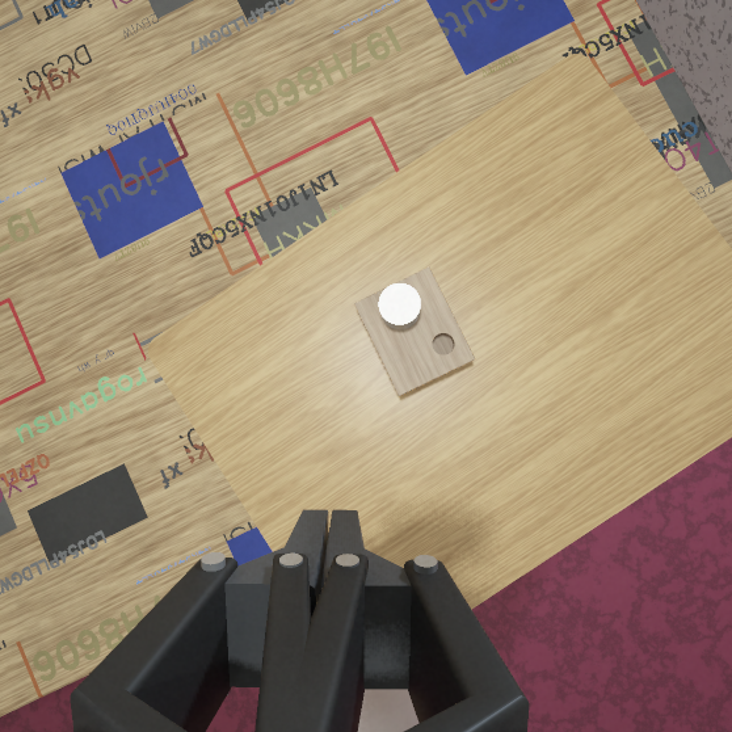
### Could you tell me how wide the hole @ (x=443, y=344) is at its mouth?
2 centimetres

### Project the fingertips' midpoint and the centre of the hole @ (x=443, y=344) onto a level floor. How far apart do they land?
10 centimetres

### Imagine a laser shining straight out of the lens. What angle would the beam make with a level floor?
85°

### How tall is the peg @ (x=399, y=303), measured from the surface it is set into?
3 centimetres

